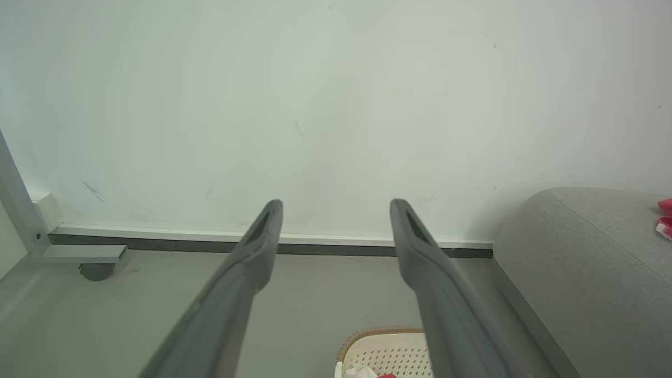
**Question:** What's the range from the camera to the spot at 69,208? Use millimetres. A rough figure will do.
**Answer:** 588 mm.

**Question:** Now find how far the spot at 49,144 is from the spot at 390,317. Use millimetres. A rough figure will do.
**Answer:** 815 mm.

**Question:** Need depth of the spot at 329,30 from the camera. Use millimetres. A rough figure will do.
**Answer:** 493 mm.

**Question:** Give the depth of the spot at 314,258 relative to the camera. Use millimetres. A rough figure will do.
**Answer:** 742 mm.

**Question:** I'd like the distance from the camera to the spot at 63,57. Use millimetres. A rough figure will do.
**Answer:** 448 mm.

